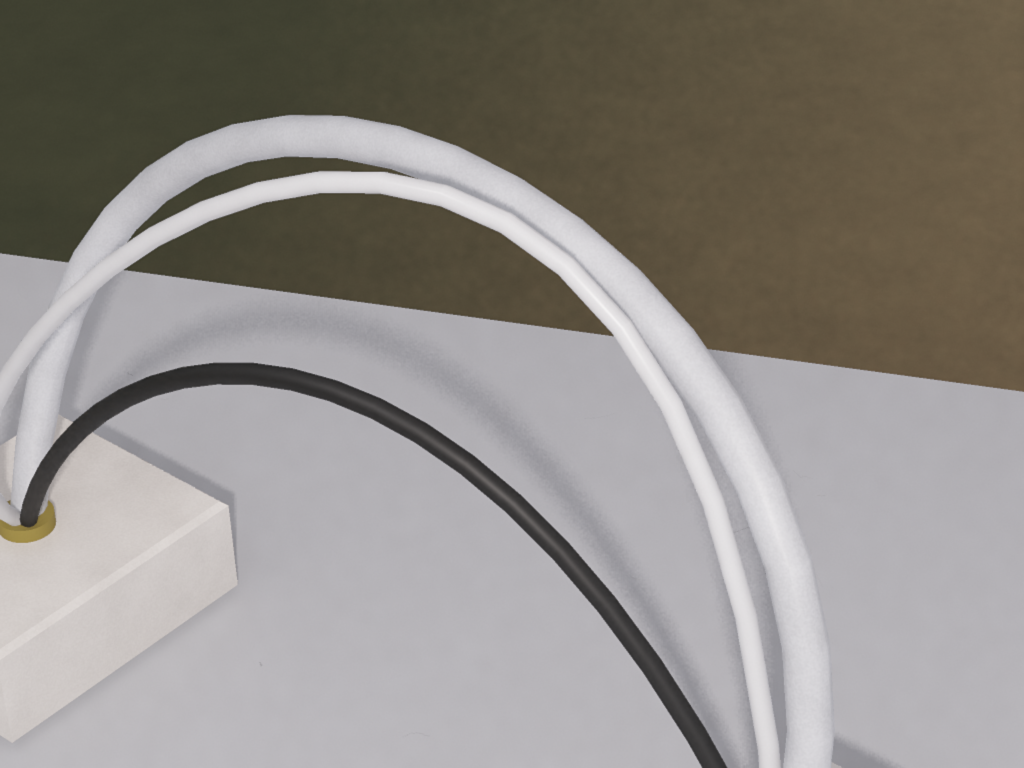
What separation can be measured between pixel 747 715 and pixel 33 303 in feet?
1.186

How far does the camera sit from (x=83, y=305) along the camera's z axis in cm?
91.7

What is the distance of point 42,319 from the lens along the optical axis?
0.815 metres

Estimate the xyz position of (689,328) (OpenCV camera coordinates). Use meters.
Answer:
(0.045, -0.014, 0.721)

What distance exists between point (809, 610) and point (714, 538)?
3.0cm

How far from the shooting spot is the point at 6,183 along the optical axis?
2.751 metres

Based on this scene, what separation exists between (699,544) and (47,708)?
0.746 feet

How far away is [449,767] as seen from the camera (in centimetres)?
89.3

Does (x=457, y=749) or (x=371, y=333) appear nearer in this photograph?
(x=457, y=749)

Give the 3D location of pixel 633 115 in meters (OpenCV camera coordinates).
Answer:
(0.119, -0.264, 2.814)

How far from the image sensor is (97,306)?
3.652ft

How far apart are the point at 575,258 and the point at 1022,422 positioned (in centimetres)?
34.0

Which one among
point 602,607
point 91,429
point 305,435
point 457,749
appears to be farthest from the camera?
point 305,435

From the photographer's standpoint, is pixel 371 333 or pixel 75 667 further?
pixel 371 333

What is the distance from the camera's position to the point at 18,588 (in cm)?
91.3

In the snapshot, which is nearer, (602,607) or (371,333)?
(602,607)

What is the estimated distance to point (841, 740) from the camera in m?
0.896

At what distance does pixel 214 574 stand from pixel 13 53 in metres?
2.092

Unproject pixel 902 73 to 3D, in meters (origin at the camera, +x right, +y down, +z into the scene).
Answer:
(0.391, -0.311, 2.863)

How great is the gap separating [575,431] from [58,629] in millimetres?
220

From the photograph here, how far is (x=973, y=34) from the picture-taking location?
2.924 metres

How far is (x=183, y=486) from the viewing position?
0.954 metres

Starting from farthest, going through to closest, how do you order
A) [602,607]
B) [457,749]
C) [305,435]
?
1. [305,435]
2. [457,749]
3. [602,607]
